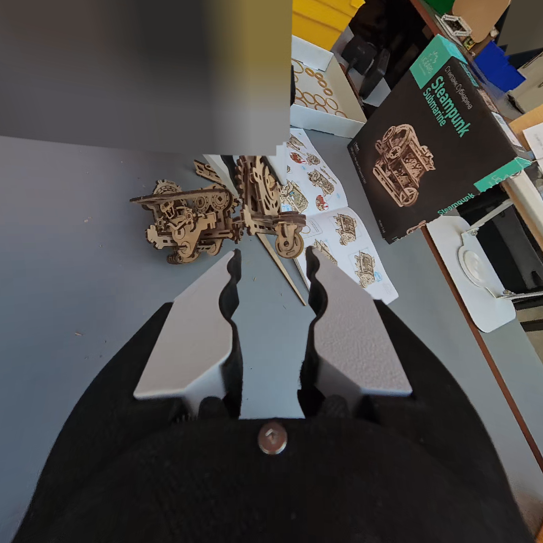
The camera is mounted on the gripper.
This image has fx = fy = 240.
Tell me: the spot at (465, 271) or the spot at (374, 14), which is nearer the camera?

The closer one is the spot at (465, 271).

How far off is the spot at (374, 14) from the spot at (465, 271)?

Around 2.978 m, point to point.

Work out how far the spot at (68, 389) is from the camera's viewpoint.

Roughly 0.165 m from the viewpoint.

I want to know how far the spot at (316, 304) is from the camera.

Its depth is about 0.109 m.

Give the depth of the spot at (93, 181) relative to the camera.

Estimated at 0.222 m.

